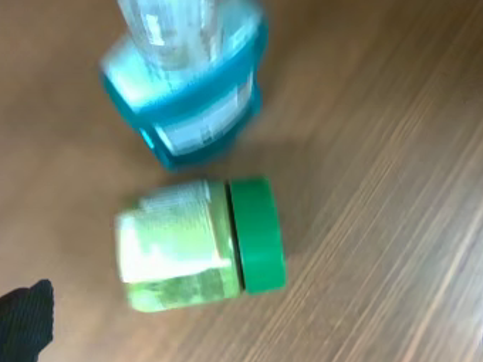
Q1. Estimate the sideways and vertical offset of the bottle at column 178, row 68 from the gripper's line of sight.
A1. Left: 36 mm and up: 21 mm

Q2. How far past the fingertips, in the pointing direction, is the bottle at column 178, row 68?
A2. 112 mm

